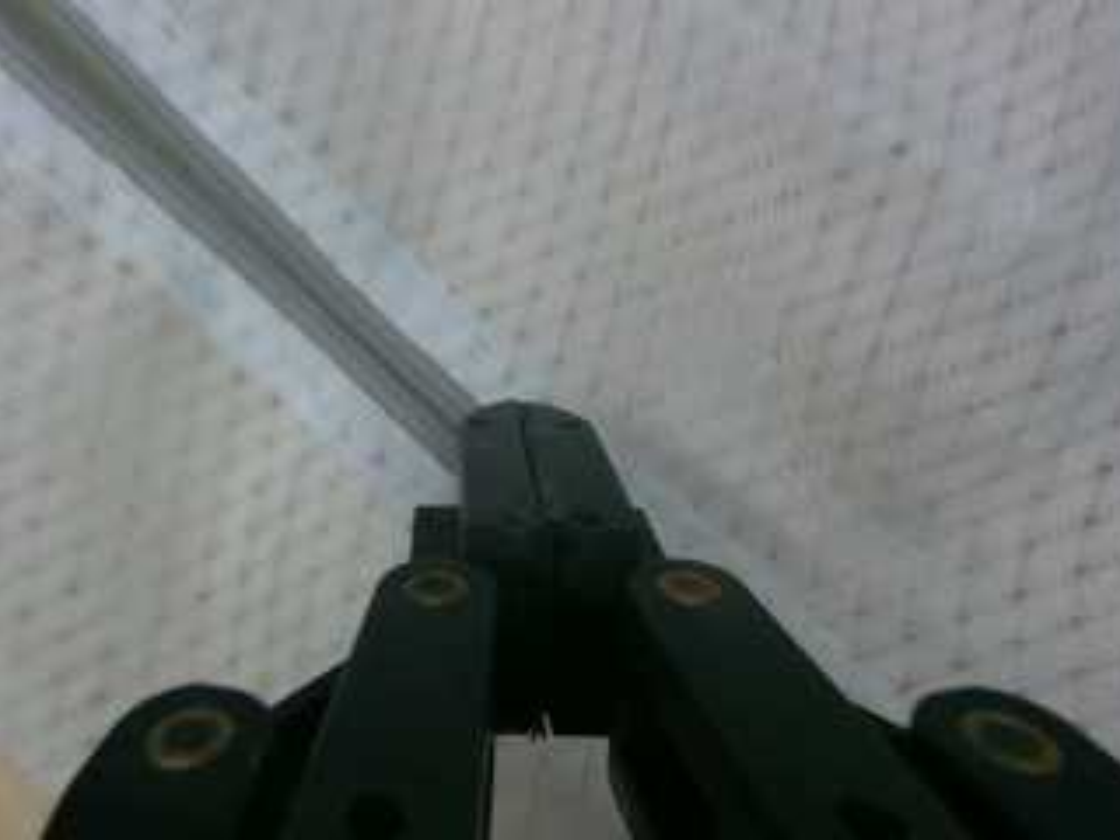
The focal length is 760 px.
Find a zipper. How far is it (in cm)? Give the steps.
Position in the image: (222, 194)
Edges: (198, 235), (250, 179)
Span in the image = √((250 - 198)² + (235 - 179)²) = 76 px
Real span ≈ 1.4 cm
Depth = focal length × real span / span in the image = 760 × 1.4 / 76 = 14.0 cm
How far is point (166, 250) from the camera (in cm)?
13.3
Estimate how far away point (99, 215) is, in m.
0.136
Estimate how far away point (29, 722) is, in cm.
12.6
